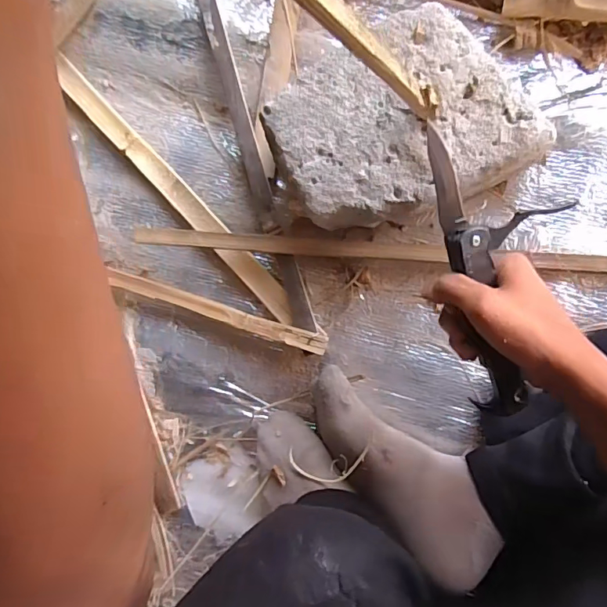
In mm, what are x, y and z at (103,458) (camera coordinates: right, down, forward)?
(-69, 56, 180)

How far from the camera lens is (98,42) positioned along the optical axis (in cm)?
57.3

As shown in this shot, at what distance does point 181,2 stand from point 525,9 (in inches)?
13.68

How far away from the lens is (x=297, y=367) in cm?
50.5

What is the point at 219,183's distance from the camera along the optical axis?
53.7cm

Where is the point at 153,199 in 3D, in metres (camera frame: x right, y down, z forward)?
(-0.153, -0.109, 0.552)

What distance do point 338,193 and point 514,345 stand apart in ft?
0.65

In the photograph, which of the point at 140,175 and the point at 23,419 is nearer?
the point at 23,419

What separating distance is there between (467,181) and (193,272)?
30.8 cm

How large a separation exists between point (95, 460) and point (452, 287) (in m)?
0.24

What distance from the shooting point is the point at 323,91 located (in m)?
0.41

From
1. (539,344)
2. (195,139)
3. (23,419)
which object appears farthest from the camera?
(195,139)

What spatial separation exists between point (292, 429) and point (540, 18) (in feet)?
1.53

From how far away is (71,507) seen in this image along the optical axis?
0.581 feet

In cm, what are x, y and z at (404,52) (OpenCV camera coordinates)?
(8.4, -20.0, 39.0)

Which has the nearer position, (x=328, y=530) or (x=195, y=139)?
(x=328, y=530)

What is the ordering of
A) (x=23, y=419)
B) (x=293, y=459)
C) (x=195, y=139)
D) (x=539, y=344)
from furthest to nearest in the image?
(x=195, y=139) > (x=293, y=459) > (x=539, y=344) > (x=23, y=419)

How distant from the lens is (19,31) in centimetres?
11.5

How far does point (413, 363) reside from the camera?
1.548ft

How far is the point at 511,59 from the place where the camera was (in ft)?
1.52

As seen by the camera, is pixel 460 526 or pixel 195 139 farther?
pixel 195 139

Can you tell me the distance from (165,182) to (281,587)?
426 millimetres

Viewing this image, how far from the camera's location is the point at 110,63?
0.57m
